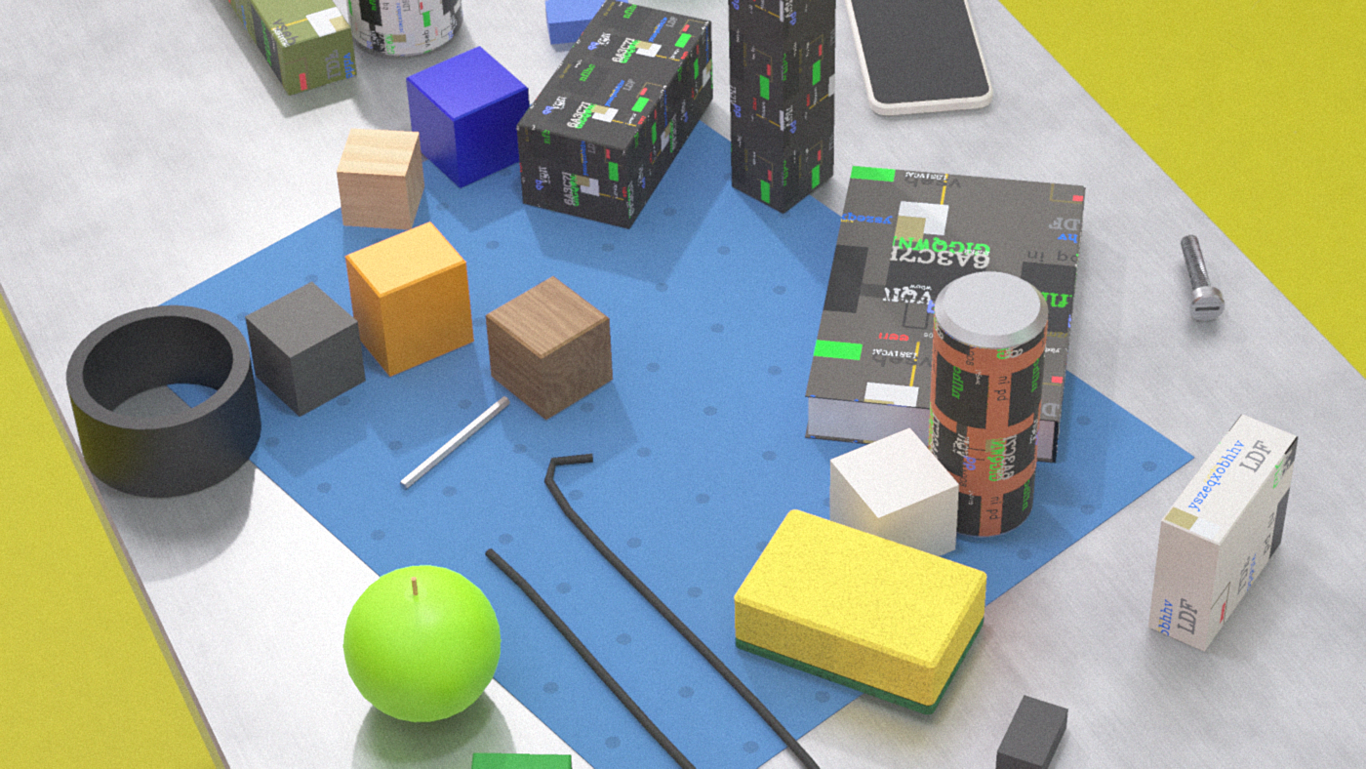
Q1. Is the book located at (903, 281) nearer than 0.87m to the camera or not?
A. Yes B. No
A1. B

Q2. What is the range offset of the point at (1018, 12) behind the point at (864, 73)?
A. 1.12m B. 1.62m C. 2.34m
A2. A

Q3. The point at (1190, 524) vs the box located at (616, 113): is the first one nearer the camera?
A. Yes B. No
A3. A

